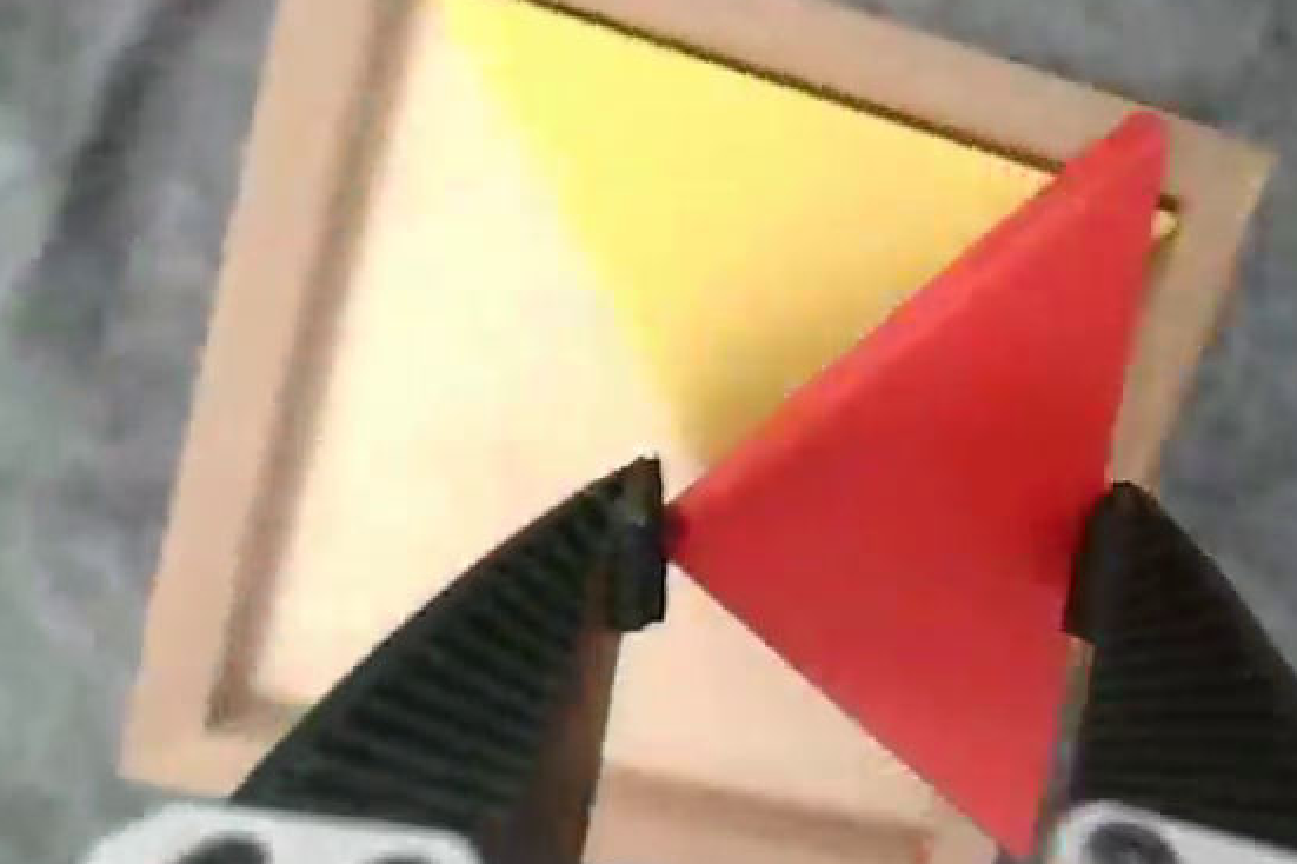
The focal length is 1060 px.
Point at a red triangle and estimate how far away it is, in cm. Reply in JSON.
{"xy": [890, 533], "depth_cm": 12.5}
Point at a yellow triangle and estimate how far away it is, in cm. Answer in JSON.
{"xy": [754, 215], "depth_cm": 13.1}
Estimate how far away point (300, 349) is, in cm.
13.2
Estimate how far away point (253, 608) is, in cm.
14.0
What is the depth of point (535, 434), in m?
0.141
